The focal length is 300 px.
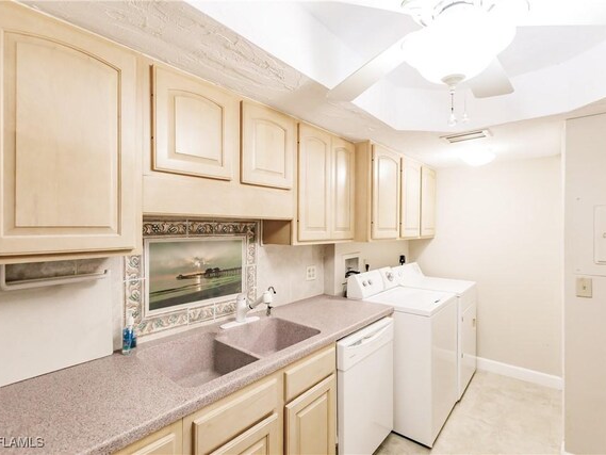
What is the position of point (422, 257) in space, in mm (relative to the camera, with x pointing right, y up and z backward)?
(1401, -348, -3521)

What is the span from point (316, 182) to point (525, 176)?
2203 mm

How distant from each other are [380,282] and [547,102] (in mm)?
1658

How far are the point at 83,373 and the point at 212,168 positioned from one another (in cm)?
96

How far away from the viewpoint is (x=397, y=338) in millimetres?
2127

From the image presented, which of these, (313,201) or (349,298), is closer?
(313,201)

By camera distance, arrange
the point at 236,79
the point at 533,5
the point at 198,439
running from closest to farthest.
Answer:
1. the point at 533,5
2. the point at 198,439
3. the point at 236,79

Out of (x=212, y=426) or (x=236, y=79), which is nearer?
(x=212, y=426)

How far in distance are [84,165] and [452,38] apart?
1184 millimetres

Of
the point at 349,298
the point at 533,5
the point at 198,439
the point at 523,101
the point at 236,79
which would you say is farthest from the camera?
the point at 349,298

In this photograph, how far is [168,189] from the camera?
126 centimetres

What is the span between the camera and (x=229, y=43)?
3.73 ft

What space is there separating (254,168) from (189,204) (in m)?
0.40

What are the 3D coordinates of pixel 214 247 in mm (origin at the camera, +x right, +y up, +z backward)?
(-520, -119, -1814)

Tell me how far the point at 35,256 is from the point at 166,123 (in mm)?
648

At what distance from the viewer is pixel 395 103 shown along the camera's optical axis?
80.8 inches

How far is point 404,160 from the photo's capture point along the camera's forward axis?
275cm

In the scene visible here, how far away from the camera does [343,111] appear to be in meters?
1.73

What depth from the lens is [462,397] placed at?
2586 mm

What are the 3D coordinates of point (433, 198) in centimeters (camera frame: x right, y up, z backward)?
(147, 32, -336)

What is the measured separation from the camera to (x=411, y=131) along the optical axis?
2.09m

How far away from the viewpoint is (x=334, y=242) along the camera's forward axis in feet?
7.15

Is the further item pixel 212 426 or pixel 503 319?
pixel 503 319
